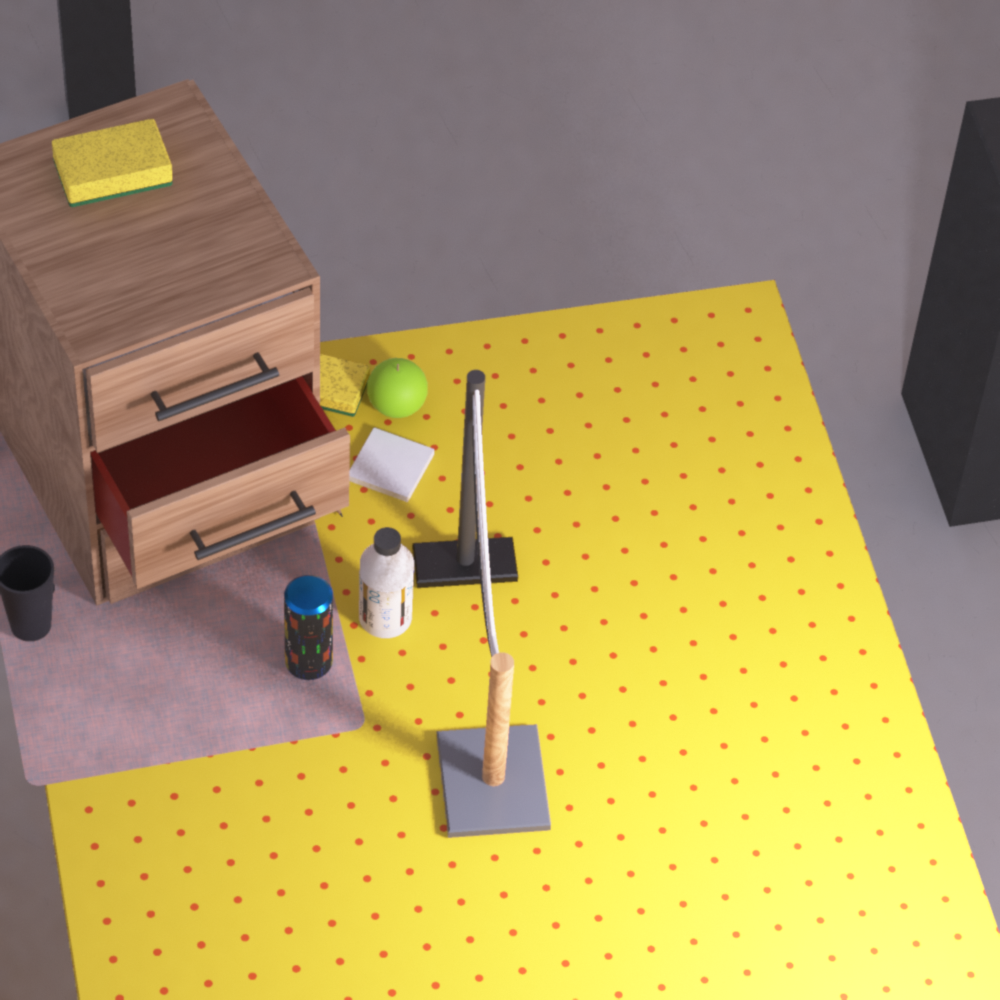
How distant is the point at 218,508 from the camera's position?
138.20 inches

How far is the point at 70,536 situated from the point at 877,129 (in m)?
2.185

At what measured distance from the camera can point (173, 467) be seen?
3.647m

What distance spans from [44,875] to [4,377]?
1071 millimetres

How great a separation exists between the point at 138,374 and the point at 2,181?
281mm

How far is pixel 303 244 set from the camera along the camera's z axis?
5.273m

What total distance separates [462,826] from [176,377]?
1.865 feet

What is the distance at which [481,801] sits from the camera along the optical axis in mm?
3566

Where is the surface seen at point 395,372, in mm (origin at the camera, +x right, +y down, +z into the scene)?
(-121, -148, 3851)

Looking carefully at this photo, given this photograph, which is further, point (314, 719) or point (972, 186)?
point (972, 186)

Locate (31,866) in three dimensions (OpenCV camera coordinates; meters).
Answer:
(-0.645, 0.505, 4.572)

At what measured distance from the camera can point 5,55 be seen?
5492 mm

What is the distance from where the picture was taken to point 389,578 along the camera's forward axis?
362.1cm

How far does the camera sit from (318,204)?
17.470ft

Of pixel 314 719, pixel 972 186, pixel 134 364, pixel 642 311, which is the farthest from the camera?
pixel 972 186

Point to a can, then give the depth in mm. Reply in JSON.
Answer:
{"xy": [308, 627], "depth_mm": 3580}

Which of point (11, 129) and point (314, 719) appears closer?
point (314, 719)

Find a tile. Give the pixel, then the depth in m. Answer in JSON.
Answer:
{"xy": [390, 464], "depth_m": 3.840}

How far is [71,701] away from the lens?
3.636 m
